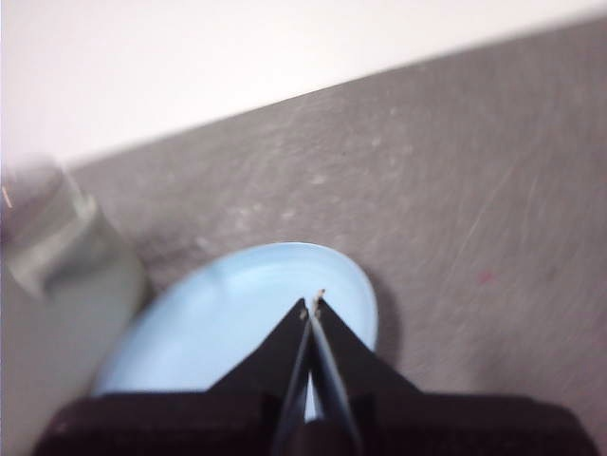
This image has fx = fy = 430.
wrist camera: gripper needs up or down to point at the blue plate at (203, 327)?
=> Down.
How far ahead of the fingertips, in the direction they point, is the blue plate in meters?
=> 0.173 m.
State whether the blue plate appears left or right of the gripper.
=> Left.
